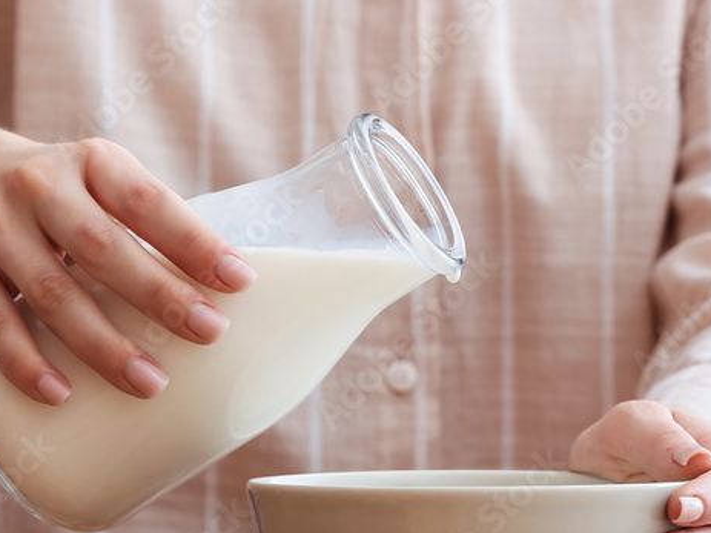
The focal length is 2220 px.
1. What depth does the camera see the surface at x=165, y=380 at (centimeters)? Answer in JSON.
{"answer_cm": 72.0}
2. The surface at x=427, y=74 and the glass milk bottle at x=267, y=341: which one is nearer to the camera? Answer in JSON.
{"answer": "glass milk bottle at x=267, y=341"}
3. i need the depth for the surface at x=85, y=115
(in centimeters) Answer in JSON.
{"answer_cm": 107.6}
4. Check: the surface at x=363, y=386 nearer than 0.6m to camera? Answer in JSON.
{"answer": false}
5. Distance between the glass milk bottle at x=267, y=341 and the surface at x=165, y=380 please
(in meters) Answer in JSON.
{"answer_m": 0.038}
